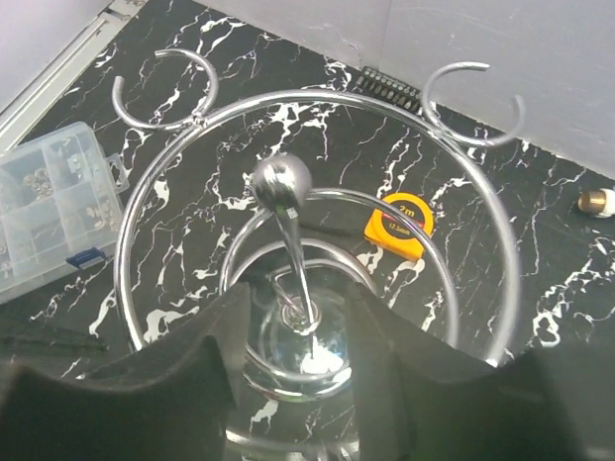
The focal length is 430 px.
> The box seen at <0, 231> from the surface at <116, 66>, distance?
A: 1349 millimetres
B: 234 millimetres
C: 752 millimetres
D: 419 millimetres
B
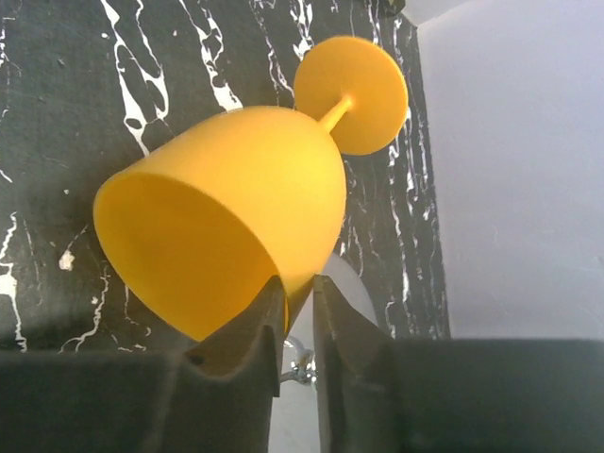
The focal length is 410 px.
> The surface at <121, 144> from the surface at <386, 39>, distance?
A: 332 millimetres
B: 197 millimetres
A
